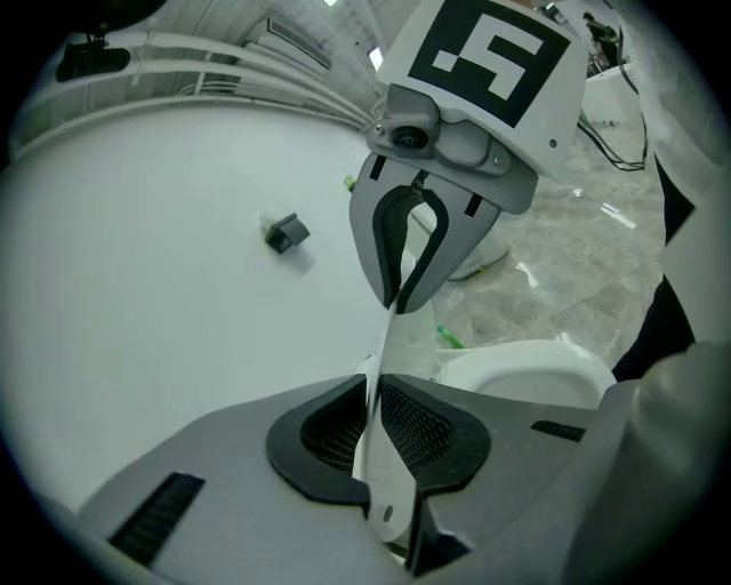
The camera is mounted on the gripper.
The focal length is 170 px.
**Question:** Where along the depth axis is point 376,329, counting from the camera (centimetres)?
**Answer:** 97.0 cm

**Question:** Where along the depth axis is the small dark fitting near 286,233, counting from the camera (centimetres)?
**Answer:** 68.3 cm

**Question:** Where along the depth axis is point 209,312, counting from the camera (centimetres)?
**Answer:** 44.0 cm

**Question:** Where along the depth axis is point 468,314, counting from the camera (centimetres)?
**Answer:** 100.7 cm

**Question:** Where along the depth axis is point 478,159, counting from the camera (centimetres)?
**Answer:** 6.4 cm

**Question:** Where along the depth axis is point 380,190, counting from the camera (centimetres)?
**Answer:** 10.4 cm

